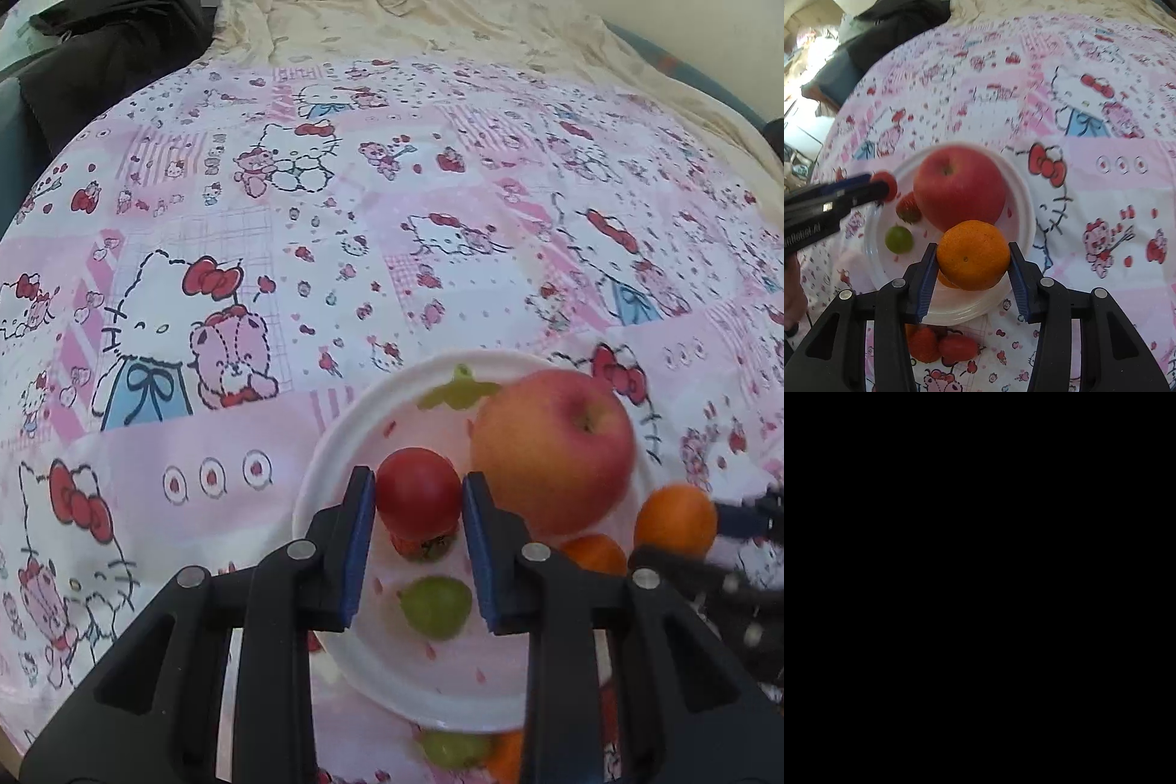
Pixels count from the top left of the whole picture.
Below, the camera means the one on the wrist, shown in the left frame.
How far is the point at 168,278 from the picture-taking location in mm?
203

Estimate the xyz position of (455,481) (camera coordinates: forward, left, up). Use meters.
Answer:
(0.124, -0.022, -0.030)

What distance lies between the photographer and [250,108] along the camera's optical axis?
0.315 m

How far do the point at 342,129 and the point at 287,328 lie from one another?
238mm

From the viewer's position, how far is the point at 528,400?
14.3 cm

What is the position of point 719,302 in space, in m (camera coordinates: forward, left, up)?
(0.244, -0.311, 0.085)

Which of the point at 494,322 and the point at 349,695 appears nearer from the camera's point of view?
the point at 349,695

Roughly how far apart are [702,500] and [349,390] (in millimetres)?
183

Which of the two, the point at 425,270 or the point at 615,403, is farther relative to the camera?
the point at 425,270

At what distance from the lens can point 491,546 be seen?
80 millimetres

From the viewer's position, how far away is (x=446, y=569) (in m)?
0.169

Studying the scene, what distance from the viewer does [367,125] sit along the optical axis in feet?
0.978

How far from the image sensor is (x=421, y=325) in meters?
0.209

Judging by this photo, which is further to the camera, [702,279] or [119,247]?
[702,279]

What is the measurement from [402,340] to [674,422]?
19.1 cm

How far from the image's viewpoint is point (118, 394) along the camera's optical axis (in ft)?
0.502

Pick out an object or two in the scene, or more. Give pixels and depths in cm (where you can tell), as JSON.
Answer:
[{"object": "small red tomato", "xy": [418, 493], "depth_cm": 11.6}, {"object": "strawberry", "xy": [423, 546]}, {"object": "white plate", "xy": [324, 477], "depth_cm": 16.2}, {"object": "green grape", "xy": [455, 748]}, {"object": "orange fruit", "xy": [507, 755]}, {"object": "big red apple", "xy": [554, 450], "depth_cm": 13.1}]

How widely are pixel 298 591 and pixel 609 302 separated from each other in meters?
0.256
